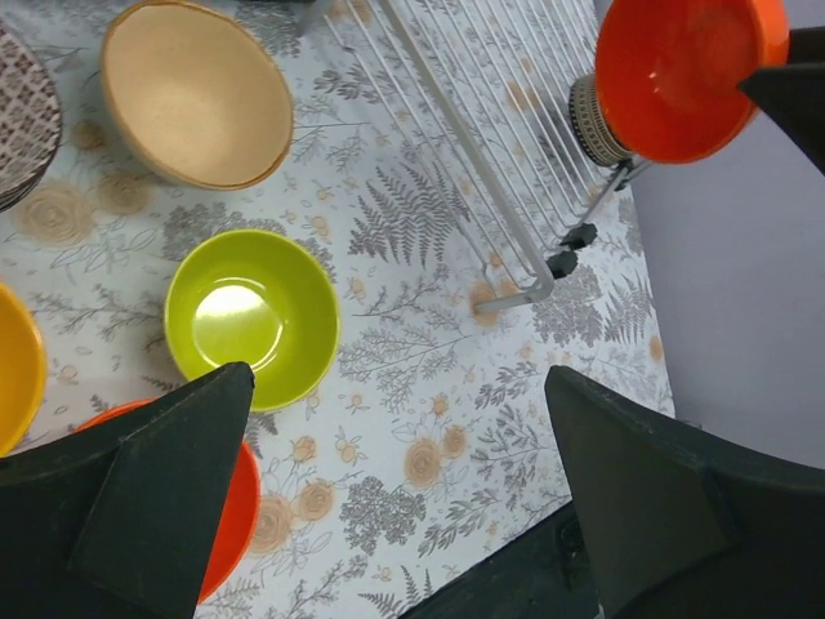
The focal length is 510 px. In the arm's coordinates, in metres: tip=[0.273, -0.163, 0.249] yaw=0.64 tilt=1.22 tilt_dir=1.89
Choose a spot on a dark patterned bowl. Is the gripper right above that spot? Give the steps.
Dark patterned bowl: pixel (30, 106)
Where the gripper would land: (173, 402)
Offset right in the image ≈ -0.098 m
Offset up in the image ≈ 0.136 m
Image right, in the arm's axes = (cos(yaw), sin(yaw)) = (cos(0.64), sin(0.64)) = (0.802, 0.597)
Image up, in the arm's axes = (-sin(yaw), cos(yaw)) = (-0.597, 0.802)
Move = offset right × image right + offset up × image up = -0.098 × (0.802, 0.597) + 0.136 × (-0.597, 0.802) = (-0.160, 0.051) m
Target = tip + move = (0.273, -0.163) + (-0.160, 0.051) = (0.113, -0.112) m
Distance to move = √((-0.160)² + 0.051²) = 0.168 m
Lined up (within 0.02 m)? 0.168 ≥ 0.02, so no
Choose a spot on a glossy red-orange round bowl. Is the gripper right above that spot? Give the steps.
Glossy red-orange round bowl: pixel (674, 58)
Where the gripper would land: (173, 402)
Offset right in the image ≈ 0.212 m
Offset up in the image ≈ 0.213 m
Image right, in the arm's axes = (cos(yaw), sin(yaw)) = (cos(0.64), sin(0.64)) = (0.802, 0.597)
Image up, in the arm's axes = (-sin(yaw), cos(yaw)) = (-0.597, 0.802)
Move = offset right × image right + offset up × image up = 0.212 × (0.802, 0.597) + 0.213 × (-0.597, 0.802) = (0.043, 0.297) m
Target = tip + move = (0.273, -0.163) + (0.043, 0.297) = (0.316, 0.134) m
Distance to move = √(0.043² + 0.297²) = 0.300 m
Lined up (within 0.02 m)? 0.300 ≥ 0.02, so no
